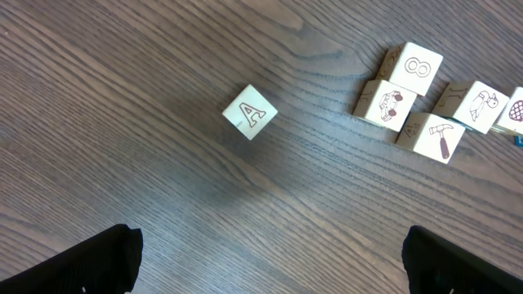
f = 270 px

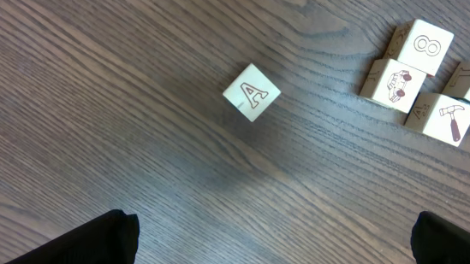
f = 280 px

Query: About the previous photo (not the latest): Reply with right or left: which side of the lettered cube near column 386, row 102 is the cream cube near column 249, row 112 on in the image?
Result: left
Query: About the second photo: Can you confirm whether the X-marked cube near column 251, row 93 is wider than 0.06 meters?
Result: no
